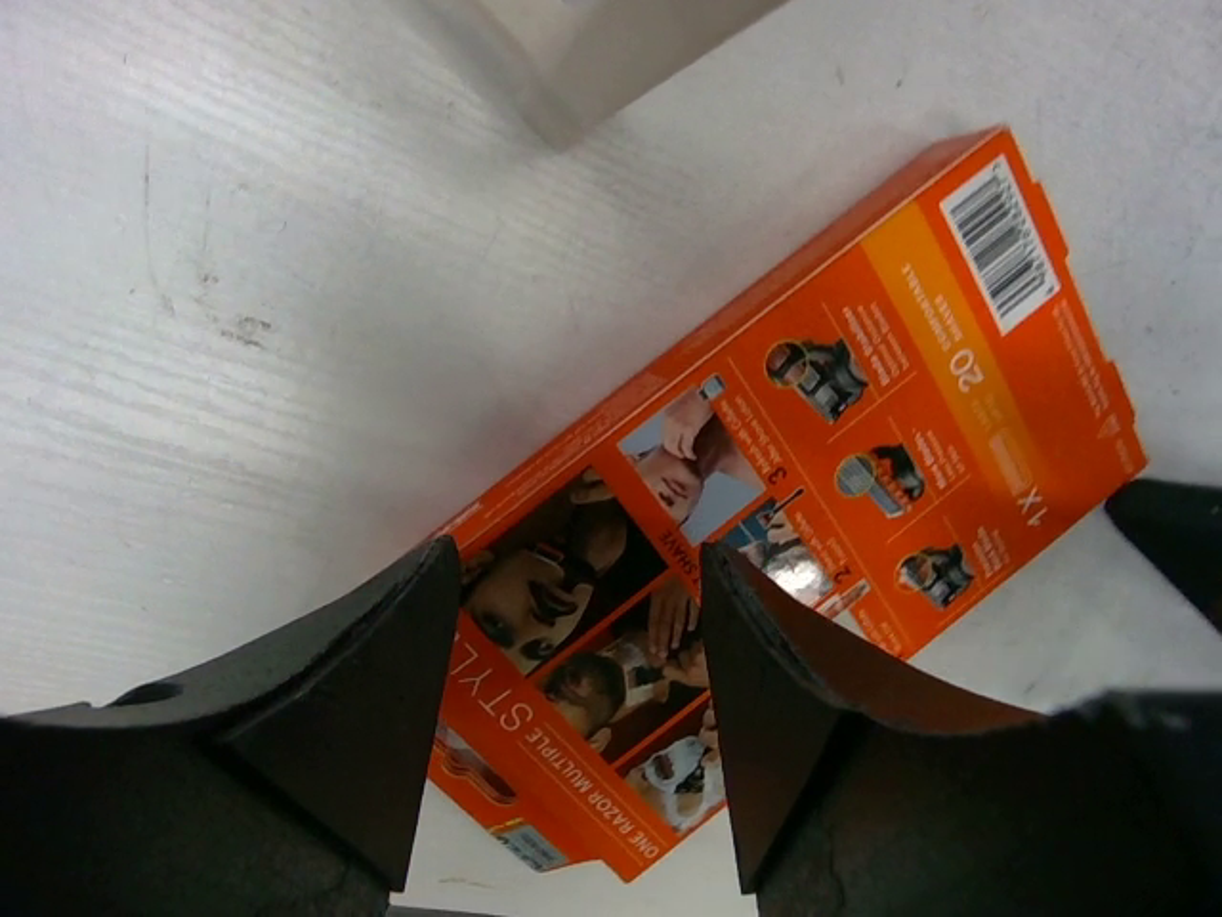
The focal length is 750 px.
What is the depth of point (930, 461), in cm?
17.4
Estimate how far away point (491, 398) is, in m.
0.17
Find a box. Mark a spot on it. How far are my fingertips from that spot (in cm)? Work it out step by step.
Where the fingertips would meet: at (581, 553), depth ≈ 14.9 cm
Box: at (902, 411), depth ≈ 16.8 cm
Ahead = object depth - fingertip depth = 16.8 - 14.9 = 1.9 cm
Right of the fingertips ≈ 7.1 cm
Down from the fingertips ≈ -3.0 cm
Distance = √(ahead² + right² + down²) = √(1.9² + 7.1² + (-3.0)²) = 7.9 cm
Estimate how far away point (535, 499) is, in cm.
15.4
